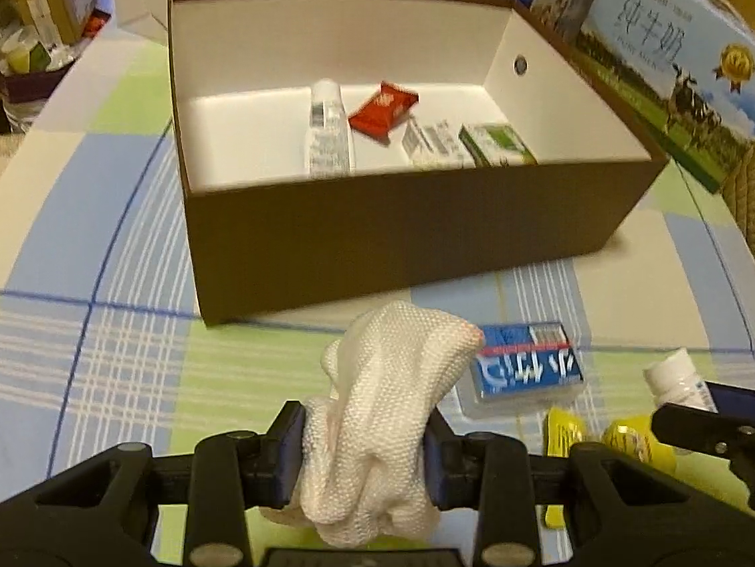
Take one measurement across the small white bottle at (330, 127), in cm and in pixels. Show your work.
Real size ≈ 3.6 cm
Edges: (307, 129), (349, 127)
Apparent size = √((349 − 307)² + (129 − 127)²) = 42 px
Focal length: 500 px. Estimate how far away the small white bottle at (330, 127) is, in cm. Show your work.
Depth = focal length × real size / apparent size = 500 × 3.6 / 42 = 42.9 cm
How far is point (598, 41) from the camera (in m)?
0.543
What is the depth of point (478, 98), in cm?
51.1
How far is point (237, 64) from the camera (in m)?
0.409
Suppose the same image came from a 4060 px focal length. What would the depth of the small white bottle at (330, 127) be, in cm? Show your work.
Depth = focal length × real size / apparent size = 4060 × 3.6 / 42 = 348.0 cm
